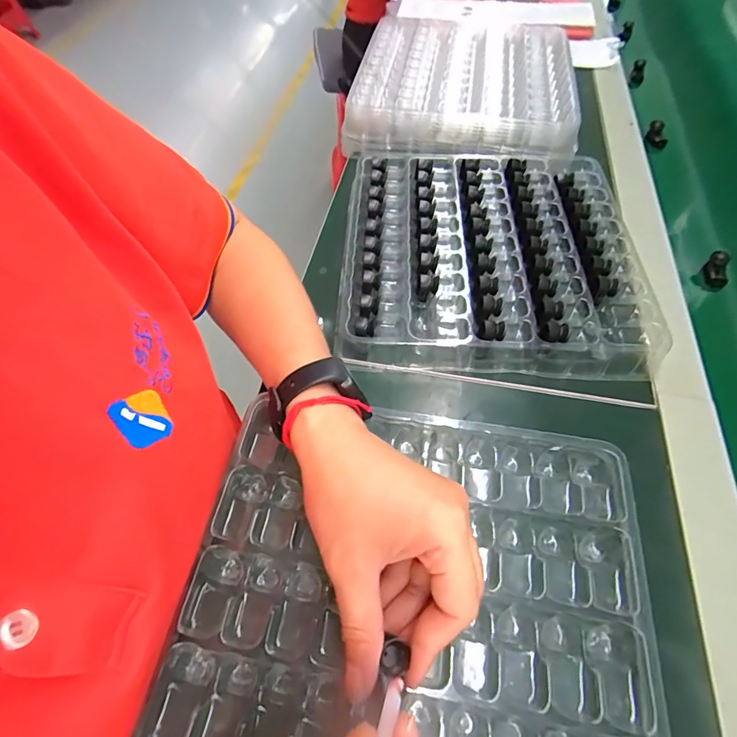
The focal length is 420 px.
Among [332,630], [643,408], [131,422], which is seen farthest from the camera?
[643,408]

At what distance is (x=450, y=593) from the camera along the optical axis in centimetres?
18.4

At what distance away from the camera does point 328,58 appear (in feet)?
4.118

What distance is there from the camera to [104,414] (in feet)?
0.558

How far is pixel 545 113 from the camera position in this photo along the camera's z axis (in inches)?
17.58

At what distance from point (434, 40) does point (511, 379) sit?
0.501 metres

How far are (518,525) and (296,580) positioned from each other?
0.466 feet

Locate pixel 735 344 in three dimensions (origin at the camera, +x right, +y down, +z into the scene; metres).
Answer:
(0.958, -0.062, 1.094)

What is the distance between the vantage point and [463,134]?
0.456 meters

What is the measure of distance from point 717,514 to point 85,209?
409 millimetres

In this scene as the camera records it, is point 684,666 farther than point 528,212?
No

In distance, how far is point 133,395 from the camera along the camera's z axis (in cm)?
18.3

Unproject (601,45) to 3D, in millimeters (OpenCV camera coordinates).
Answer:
(355, -491, 638)

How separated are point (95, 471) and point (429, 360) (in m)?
0.245

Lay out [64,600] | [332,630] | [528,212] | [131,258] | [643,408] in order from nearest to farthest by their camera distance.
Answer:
[64,600]
[131,258]
[332,630]
[643,408]
[528,212]

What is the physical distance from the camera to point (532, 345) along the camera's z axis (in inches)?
12.45

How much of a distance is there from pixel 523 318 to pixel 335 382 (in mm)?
178

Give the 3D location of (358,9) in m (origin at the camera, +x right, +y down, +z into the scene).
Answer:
(-0.025, -0.864, 1.010)

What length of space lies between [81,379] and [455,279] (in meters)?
0.287

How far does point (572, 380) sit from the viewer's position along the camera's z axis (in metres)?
0.330

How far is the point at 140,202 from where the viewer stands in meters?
0.216

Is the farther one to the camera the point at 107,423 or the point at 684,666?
the point at 684,666
